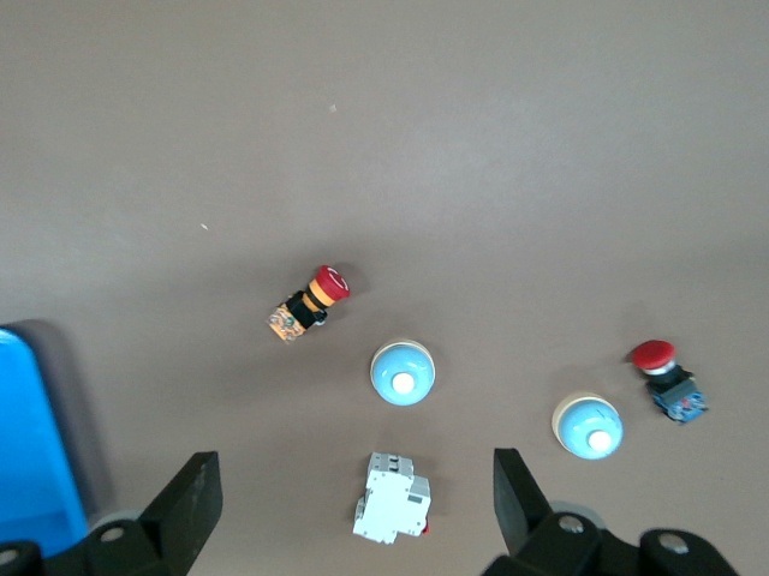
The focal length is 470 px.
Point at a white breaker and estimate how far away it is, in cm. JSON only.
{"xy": [393, 504], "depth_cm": 45.8}
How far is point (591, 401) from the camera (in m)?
0.455
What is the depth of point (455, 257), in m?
0.449
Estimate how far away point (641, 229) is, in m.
0.440
